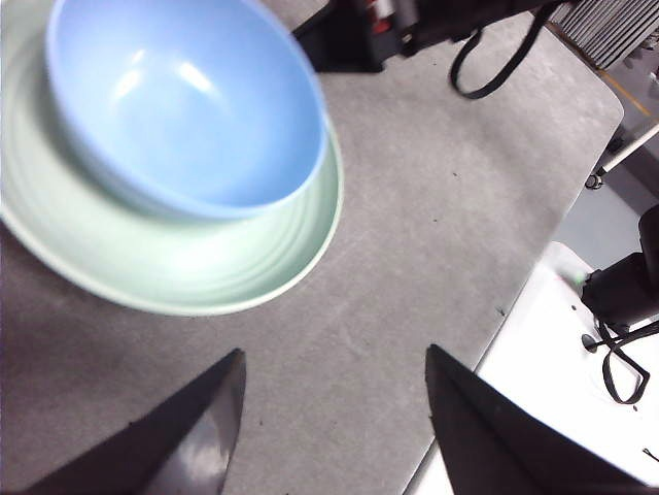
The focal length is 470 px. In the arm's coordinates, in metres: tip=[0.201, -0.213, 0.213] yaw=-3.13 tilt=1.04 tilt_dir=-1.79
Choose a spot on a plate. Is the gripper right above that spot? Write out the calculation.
Plate: at (176, 279)
Spot straight below the gripper: (217, 490)
Gap right in the image ≈ -0.048 m
Gap up in the image ≈ 0.104 m
Image right, in the arm's axes = (cos(yaw), sin(yaw)) = (cos(-3.13), sin(-3.13)) = (-1.000, -0.012)
Image up, in the arm's axes = (-sin(yaw), cos(yaw)) = (0.012, -1.000)
Move = gap right × image right + gap up × image up = -0.048 × (-1.000, -0.012) + 0.104 × (0.012, -1.000) = (0.049, -0.103) m
Target = tip + move = (0.201, -0.213) + (0.049, -0.103) = (0.250, -0.316) m
Length of the move = √(0.049² + (-0.103)²) = 0.114 m
Lined up (within 0.02 m)? 0.114 ≥ 0.02, so no
